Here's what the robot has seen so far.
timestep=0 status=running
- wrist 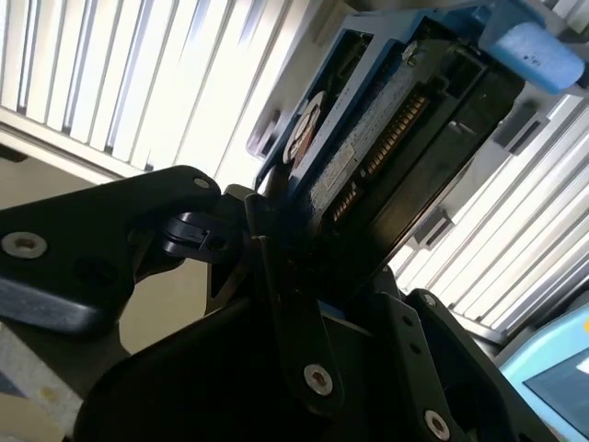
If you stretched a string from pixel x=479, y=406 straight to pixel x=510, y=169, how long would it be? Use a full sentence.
Measured in 3D, the distance from pixel x=479, y=406 to pixel x=510, y=169 is 30.9 cm.
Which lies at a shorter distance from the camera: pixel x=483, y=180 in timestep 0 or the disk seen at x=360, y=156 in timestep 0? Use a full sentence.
Out of pixel x=483, y=180 in timestep 0 and the disk seen at x=360, y=156 in timestep 0, closest to the camera is the disk seen at x=360, y=156 in timestep 0.
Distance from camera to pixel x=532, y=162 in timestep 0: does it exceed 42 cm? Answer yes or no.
No.
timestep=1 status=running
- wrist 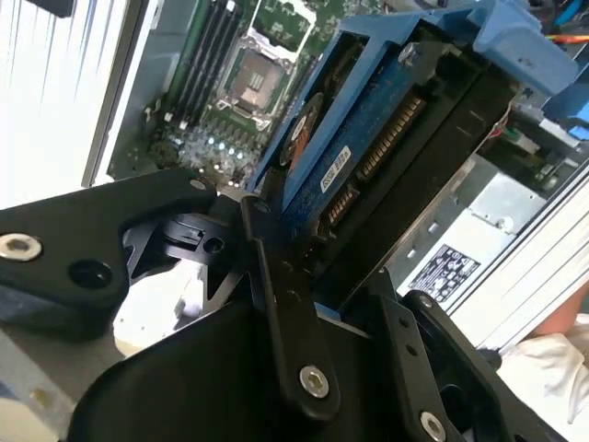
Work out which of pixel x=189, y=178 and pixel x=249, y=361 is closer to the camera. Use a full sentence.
Of pixel x=189, y=178 and pixel x=249, y=361, the camera is closer to pixel x=249, y=361.
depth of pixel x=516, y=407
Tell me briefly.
The range from the camera to pixel x=516, y=407 is 8.6 cm.
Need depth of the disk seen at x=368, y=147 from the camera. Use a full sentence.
From the viewpoint of this photo, the disk seen at x=368, y=147 is 9.6 cm away.
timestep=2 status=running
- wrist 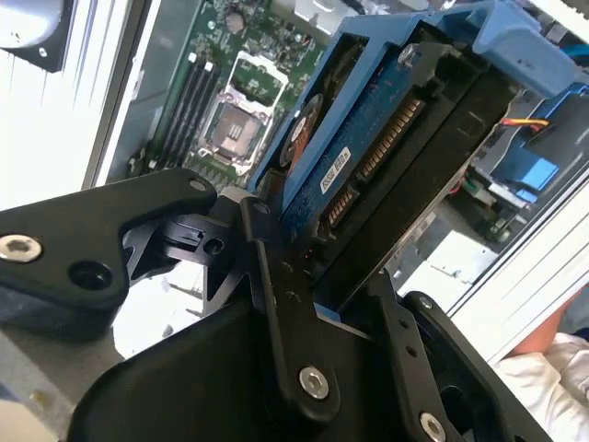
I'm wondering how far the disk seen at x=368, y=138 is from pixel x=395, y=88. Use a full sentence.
As the crow flies, pixel x=395, y=88 to the disk seen at x=368, y=138 is 1.5 cm.
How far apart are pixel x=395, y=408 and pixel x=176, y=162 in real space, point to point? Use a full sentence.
Measured in 3D, the distance from pixel x=395, y=408 to pixel x=176, y=162 is 47.2 cm.
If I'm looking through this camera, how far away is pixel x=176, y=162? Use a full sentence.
The estimated depth of pixel x=176, y=162 from the camera is 49.0 cm.
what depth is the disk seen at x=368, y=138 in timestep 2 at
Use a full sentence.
The picture puts the disk seen at x=368, y=138 in timestep 2 at a depth of 9.8 cm.
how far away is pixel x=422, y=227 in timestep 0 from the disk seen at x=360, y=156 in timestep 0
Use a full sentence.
A straight line from the disk seen at x=360, y=156 in timestep 0 to pixel x=422, y=227 in timestep 0 would be 26.7 cm long.
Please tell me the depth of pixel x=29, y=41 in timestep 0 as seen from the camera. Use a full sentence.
The estimated depth of pixel x=29, y=41 in timestep 0 from the camera is 30.1 cm.
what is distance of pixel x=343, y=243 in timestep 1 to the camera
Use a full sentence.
The distance from the camera to pixel x=343, y=243 in timestep 1 is 10.1 cm.
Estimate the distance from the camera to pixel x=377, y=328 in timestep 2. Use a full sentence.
In camera coordinates, pixel x=377, y=328 in timestep 2 has a depth of 9.4 cm.
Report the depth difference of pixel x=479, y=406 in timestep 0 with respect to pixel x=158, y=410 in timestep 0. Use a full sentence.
How much farther pixel x=479, y=406 in timestep 0 is than pixel x=158, y=410 in timestep 0 from the camera: 3.1 cm.
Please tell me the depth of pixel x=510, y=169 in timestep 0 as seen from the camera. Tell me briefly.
The depth at pixel x=510, y=169 in timestep 0 is 33.6 cm.
